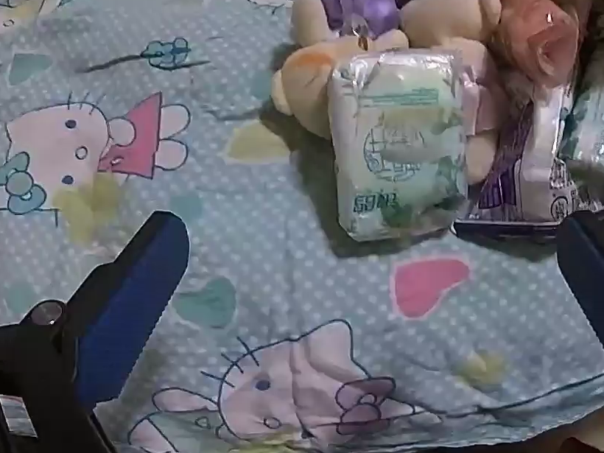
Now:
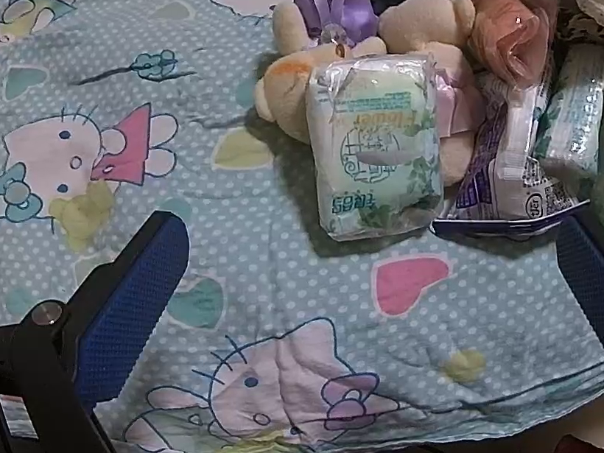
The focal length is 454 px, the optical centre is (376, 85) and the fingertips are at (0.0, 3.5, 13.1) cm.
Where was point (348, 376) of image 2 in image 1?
[364, 380]
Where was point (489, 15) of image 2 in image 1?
[517, 12]
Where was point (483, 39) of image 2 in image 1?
[511, 36]
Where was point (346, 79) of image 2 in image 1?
[372, 73]
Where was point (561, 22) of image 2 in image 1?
[591, 21]
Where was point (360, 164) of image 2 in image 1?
[384, 162]
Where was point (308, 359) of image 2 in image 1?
[323, 362]
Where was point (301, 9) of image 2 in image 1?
out of view
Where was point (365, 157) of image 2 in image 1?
[390, 154]
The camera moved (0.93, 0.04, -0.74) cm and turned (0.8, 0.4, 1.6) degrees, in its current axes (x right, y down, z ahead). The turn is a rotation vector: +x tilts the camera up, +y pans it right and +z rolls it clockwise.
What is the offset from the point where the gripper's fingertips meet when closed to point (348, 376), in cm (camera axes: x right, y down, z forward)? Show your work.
Same point in image 1: (364, 380)
Lens distortion: too large to triangulate
Estimated depth ≈ 16.7 cm
Right of the camera ≈ -1.2 cm
Down from the camera ≈ 12.6 cm
From the fingertips = (right, down, depth) - fingertips = (-1.2, 12.6, 16.7) - (0.0, 3.5, 13.1) = (-1.2, 9.1, 3.6) cm
Between the fingers? no
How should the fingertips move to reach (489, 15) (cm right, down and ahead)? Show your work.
Same point in image 1: (517, 12)
Lens distortion: too large to triangulate
Estimated depth ≈ 21.2 cm
Right of the camera ≈ 5.5 cm
Down from the camera ≈ -3.4 cm
From the fingertips = (right, down, depth) - fingertips = (5.5, -3.4, 21.2) - (0.0, 3.5, 13.1) = (5.5, -6.9, 8.1) cm
Between the fingers? no
